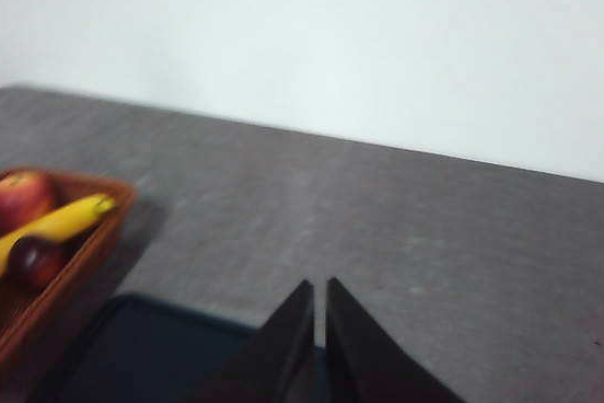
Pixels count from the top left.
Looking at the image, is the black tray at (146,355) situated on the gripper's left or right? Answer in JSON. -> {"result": "left"}
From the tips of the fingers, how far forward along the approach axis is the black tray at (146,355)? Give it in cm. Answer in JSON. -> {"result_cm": 29.1}
